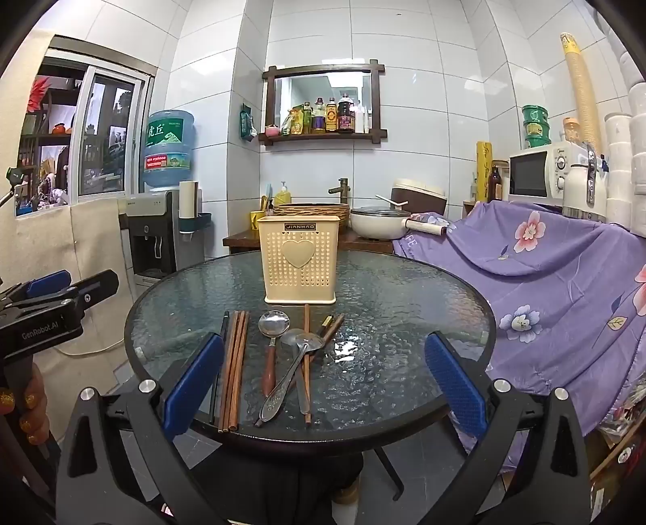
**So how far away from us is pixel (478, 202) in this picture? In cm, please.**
109.5 cm.

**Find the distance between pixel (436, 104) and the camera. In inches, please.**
47.3 in.

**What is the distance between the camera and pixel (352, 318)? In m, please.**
0.408 m.

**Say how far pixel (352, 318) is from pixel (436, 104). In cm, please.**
148.1 cm.

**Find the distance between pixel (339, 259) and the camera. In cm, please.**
78.4 cm.

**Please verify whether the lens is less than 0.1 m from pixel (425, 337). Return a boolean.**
False

